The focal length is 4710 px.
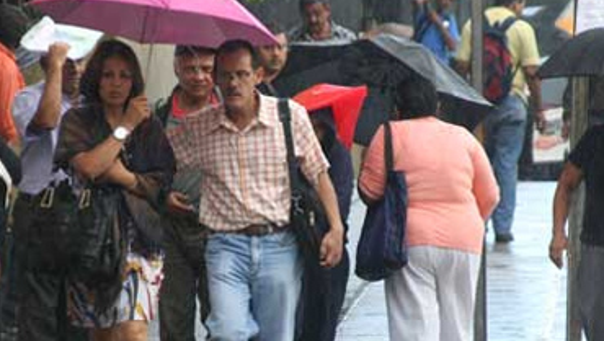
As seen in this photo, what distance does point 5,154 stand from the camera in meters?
17.6

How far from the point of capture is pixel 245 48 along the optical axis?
61.3ft

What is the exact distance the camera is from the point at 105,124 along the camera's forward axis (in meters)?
18.6

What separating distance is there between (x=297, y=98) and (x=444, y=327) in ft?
3.85

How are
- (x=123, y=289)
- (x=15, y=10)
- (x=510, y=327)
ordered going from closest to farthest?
(x=123, y=289) → (x=15, y=10) → (x=510, y=327)

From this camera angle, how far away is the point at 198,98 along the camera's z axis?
19.6m

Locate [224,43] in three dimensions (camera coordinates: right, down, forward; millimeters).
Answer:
(-308, -506, 18724)

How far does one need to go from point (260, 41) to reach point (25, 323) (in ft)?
5.40

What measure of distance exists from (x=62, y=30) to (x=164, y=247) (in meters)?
1.12

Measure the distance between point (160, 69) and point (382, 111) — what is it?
1428 cm

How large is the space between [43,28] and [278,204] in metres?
1.48

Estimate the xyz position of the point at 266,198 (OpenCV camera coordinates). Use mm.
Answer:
(-139, 110, 18671)

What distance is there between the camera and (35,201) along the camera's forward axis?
19009mm

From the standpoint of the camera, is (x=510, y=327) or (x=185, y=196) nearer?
(x=185, y=196)

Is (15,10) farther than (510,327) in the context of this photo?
No

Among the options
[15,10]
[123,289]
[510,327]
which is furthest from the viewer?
[510,327]

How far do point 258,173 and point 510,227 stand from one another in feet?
62.3

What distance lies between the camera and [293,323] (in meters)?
19.0

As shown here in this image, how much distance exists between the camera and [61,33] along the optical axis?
19.9m

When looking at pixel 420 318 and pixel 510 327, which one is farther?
pixel 510 327

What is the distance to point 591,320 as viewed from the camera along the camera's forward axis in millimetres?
19221

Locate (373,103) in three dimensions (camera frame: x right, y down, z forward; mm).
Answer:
(327, -308, 21725)

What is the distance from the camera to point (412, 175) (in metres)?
19.6
